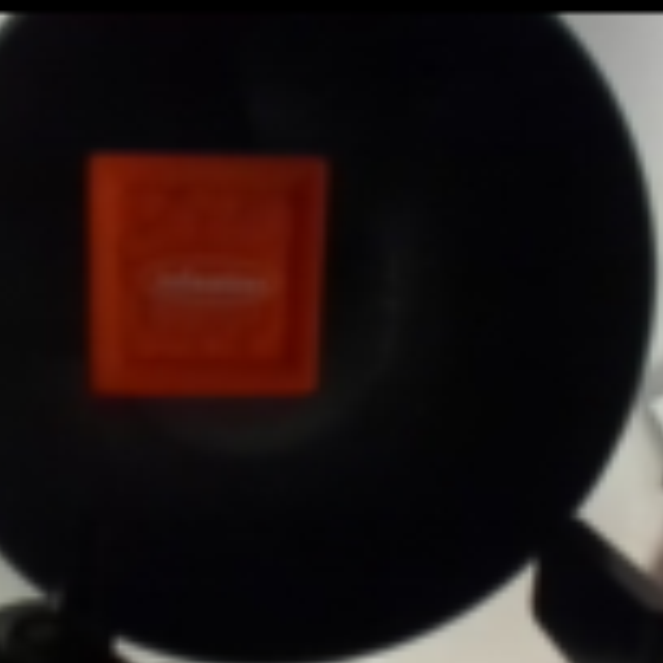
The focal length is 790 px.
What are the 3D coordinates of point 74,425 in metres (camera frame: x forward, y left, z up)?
(0.217, 0.074, -0.027)

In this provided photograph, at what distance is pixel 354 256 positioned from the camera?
252mm

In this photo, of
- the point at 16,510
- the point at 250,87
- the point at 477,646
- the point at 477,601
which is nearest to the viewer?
the point at 16,510

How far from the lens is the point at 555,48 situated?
0.205m

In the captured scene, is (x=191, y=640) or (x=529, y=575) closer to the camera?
(x=191, y=640)

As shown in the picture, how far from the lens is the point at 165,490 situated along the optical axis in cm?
23.1

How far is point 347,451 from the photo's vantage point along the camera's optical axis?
251 millimetres

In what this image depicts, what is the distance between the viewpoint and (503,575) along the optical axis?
208 mm

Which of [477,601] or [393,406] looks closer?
[477,601]

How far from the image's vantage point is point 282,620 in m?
0.203

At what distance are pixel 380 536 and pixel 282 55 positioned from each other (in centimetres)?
13.9

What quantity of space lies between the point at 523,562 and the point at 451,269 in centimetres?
9.1

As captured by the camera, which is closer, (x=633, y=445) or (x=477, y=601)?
(x=477, y=601)

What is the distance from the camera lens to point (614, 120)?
21.0 centimetres

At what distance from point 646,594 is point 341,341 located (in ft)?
0.463

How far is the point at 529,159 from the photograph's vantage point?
227mm

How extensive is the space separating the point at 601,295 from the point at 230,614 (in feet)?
0.419

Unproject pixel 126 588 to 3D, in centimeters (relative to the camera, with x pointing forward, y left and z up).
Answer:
(19.4, 5.3, -6.7)

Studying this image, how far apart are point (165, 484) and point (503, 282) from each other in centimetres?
11.5

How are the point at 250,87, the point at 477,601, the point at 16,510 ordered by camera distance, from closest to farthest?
the point at 16,510 < the point at 477,601 < the point at 250,87

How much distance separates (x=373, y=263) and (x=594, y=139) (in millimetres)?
69

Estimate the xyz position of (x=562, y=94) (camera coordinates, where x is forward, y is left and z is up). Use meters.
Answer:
(0.213, -0.054, 0.056)

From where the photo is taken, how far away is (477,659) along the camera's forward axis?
0.884 ft
